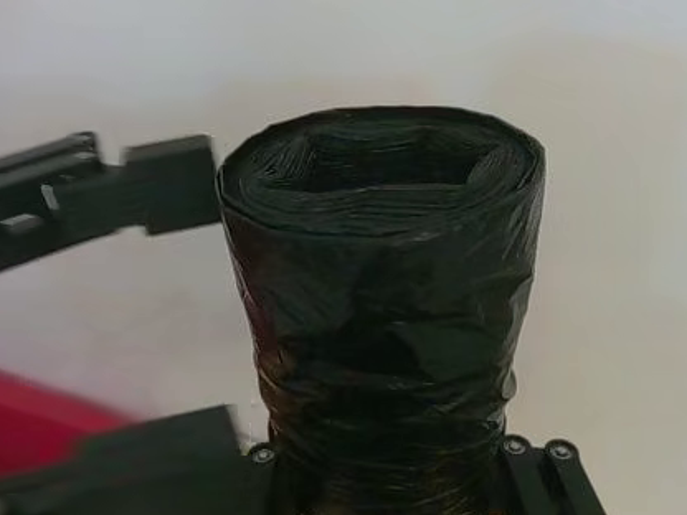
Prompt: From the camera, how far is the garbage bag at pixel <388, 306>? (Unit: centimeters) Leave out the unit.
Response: 9.4

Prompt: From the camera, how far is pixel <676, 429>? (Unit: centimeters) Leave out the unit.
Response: 25.9

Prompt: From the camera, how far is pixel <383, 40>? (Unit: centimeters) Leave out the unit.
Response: 20.9

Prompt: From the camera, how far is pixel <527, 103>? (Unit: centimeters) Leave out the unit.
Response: 20.6

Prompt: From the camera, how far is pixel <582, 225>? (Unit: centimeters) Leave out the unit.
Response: 22.4

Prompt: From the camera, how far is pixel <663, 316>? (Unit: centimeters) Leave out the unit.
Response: 23.3

